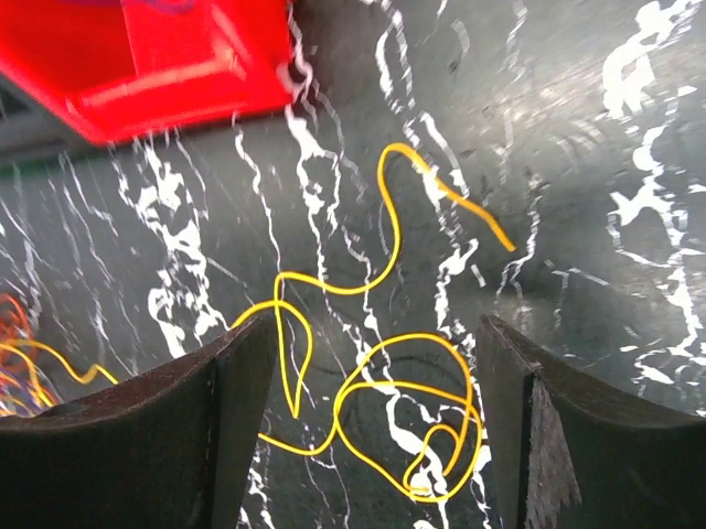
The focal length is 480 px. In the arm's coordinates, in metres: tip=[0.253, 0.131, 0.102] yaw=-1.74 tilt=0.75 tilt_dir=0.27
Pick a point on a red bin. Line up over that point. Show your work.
Red bin: pixel (103, 65)
Where the gripper would land: (449, 269)
Error right in the picture ≈ -0.180 m
Error up in the picture ≈ 0.102 m
Picture right, in the arm's axes = (cos(yaw), sin(yaw)) = (cos(-1.74), sin(-1.74)) = (-0.168, -0.986)
Picture up, in the arm's axes = (-sin(yaw), cos(yaw)) = (0.986, -0.168)
Move = error right · picture right + error up · picture up = -0.180 · (-0.168, -0.986) + 0.102 · (0.986, -0.168) = (0.131, 0.160) m
Target = tip + move = (0.253, 0.131) + (0.131, 0.160) = (0.384, 0.291) m
Distance to move = √(0.131² + 0.160²) = 0.207 m
Lined up to begin with (within 0.02 m)? 0.207 ≥ 0.02, so no
